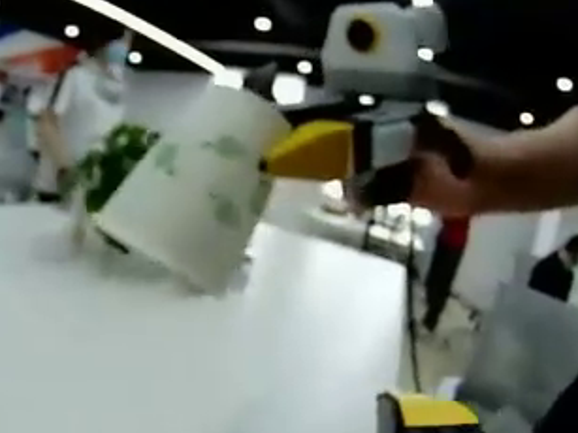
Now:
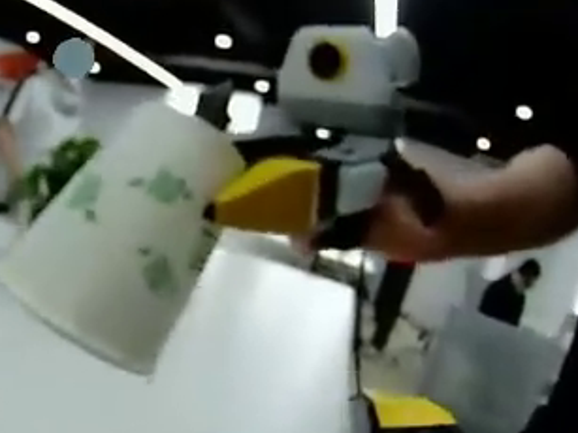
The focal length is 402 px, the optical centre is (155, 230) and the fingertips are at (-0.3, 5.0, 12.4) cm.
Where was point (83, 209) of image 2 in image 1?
[165, 167]
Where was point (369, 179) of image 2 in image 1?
[399, 136]
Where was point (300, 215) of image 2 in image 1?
[339, 168]
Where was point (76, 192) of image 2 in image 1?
[158, 154]
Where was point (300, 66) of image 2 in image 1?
[339, 42]
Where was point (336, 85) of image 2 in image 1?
[371, 57]
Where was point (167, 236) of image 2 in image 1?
[231, 183]
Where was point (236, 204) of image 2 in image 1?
[284, 159]
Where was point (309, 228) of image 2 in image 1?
[348, 180]
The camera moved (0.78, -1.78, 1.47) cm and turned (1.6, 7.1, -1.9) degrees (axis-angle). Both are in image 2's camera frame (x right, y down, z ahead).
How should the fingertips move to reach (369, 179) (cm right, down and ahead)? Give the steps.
Same point in image 1: (399, 136)
Lens distortion: too large to triangulate
Depth ≈ 16.7 cm
Right of the camera ≈ 10.0 cm
Down from the camera ≈ -2.4 cm
From the fingertips = (right, down, depth) − fingertips = (10.0, -2.4, 16.7) − (-0.3, 5.0, 12.4) = (10.3, -7.4, 4.3) cm
Would the fingertips close on that exact spot? no
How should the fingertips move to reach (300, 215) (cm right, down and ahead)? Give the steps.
Same point in image 1: (339, 168)
Lens distortion: too large to triangulate
Depth ≈ 14.7 cm
Right of the camera ≈ 5.5 cm
Down from the camera ≈ -0.6 cm
From the fingertips = (right, down, depth) − fingertips = (5.5, -0.6, 14.7) − (-0.3, 5.0, 12.4) = (5.8, -5.6, 2.3) cm
Would the fingertips close on that exact spot? no
